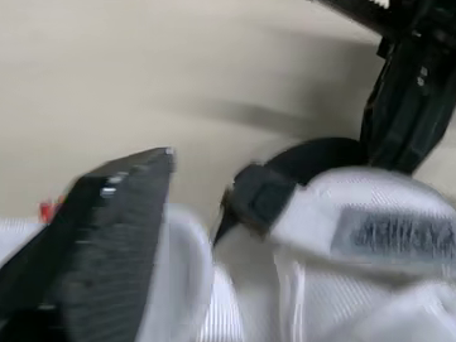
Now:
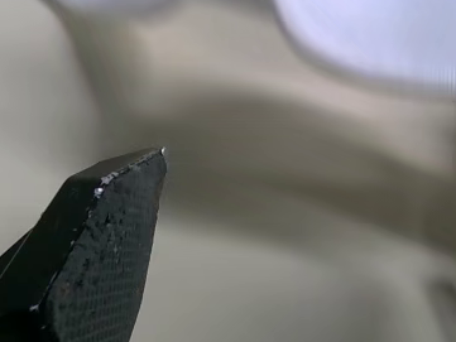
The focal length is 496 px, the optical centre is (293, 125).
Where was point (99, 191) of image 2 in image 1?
on the gripper
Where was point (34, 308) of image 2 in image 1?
on the gripper
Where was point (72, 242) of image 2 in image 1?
on the gripper
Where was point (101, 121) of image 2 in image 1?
out of view
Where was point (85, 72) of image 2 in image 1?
out of view
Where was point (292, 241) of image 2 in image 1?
out of view
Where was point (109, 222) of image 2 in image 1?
on the gripper
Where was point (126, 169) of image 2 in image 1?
on the gripper
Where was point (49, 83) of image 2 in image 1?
out of view
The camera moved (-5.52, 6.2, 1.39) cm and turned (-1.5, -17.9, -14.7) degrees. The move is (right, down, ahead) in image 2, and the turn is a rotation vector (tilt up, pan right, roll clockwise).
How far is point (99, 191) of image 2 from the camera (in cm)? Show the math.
Same point in image 1: it moves with the camera, so can't triangulate
Estimated depth ≈ 7.0 cm
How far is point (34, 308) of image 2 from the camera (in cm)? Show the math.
Same point in image 1: it moves with the camera, so can't triangulate
Estimated depth ≈ 5.5 cm
